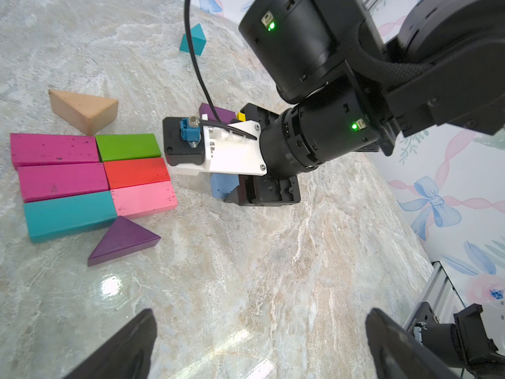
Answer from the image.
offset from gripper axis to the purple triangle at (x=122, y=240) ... Left: 12.3cm; down: 3.5cm.
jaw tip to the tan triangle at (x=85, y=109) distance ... 25.3cm.
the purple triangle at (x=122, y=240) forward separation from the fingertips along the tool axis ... 9.2cm.
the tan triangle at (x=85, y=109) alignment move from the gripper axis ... Left: 17.7cm; up: 5.7cm.
